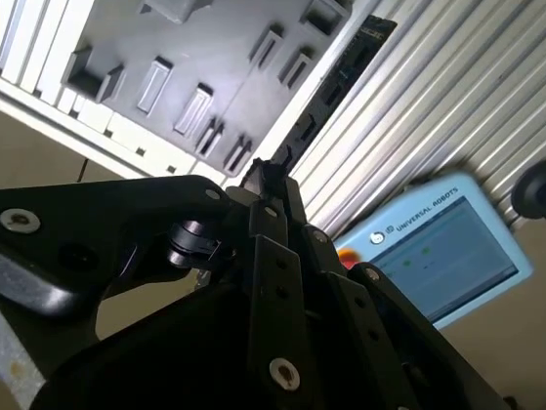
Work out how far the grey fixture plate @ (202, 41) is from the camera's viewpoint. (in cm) 37.0 centimeters
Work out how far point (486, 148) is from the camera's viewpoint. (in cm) 44.8 centimeters
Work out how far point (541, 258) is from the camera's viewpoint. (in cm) 161.2 centimeters
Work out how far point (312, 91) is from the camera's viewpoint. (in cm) 40.9 centimeters
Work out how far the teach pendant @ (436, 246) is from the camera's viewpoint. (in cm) 47.7 centimeters
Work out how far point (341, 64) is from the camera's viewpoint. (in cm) 15.6 centimeters
